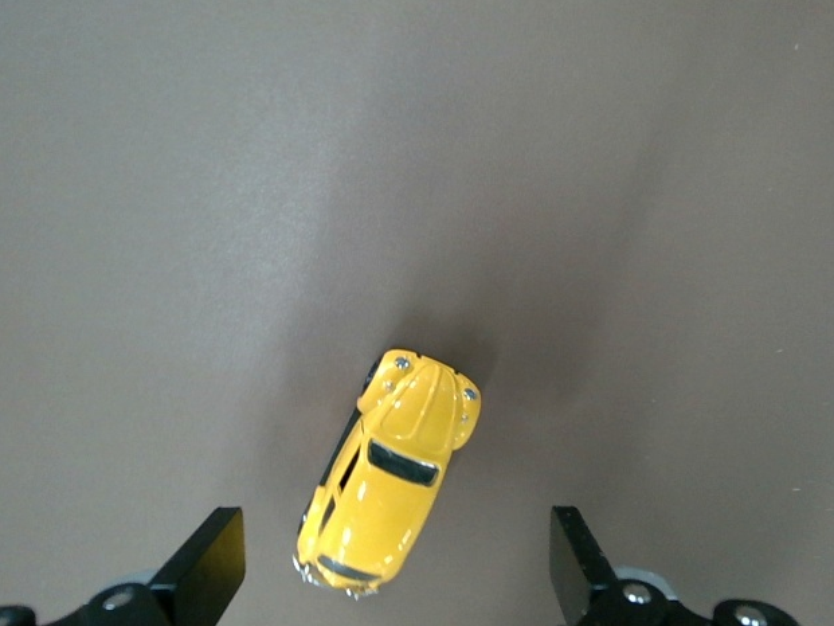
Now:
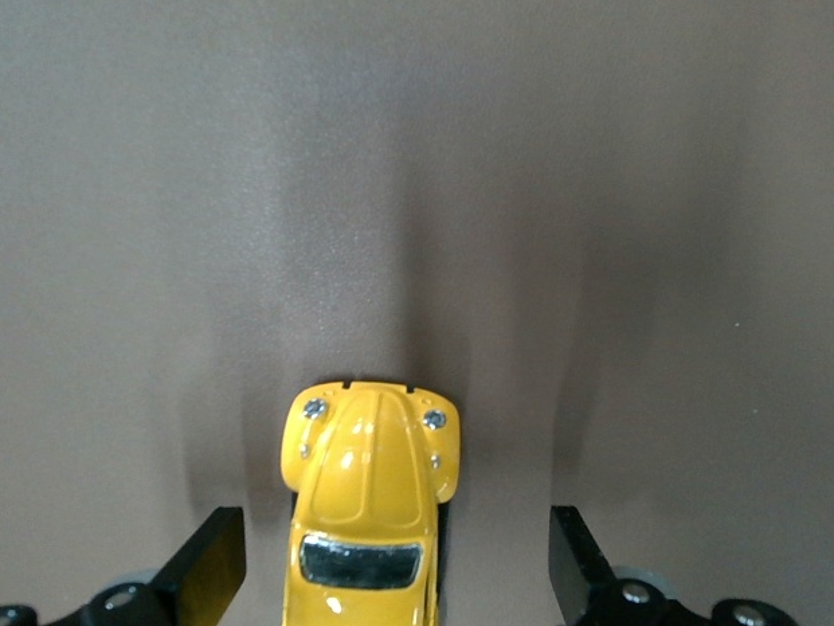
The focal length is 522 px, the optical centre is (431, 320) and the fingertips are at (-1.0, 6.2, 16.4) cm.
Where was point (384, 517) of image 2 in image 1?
[423, 443]
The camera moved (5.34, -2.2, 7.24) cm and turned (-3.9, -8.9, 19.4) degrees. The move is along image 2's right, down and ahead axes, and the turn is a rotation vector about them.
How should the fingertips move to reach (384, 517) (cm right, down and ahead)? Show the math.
Same point in image 1: (423, 443)
Lens distortion: small
Without the rotation = (423, 443) rotated by (3.9, 8.9, -19.4) degrees = (538, 390)
Disparity in x = 538 - 384 = 154 px
Pixels from centre = 538 - 431 = 107 px
Depth = (focal length * move right - pixels from centre * move ahead) / disparity = (522 * 5.34 - 107 * 7.24) / 154 = (2787.48 - 774.68) / 154 = 2012.8 / 154 = 13.1 cm
Right of the camera = (x - centre x) * depth / focal length = (384 - 431) * 13.1 / 522 = -1.2 cm
Down from the camera = (y - centre y) * depth / focal length = (517 - 320) * 13.1 / 522 = 4.9 cm
Offset = (right, down, depth) - fingertips = (-1.2, 4.9, 13.1) - (-1.0, 6.2, 16.4) = (-0.2, -1.3, -3.3) cm
Is that point where the fingertips would close? maybe
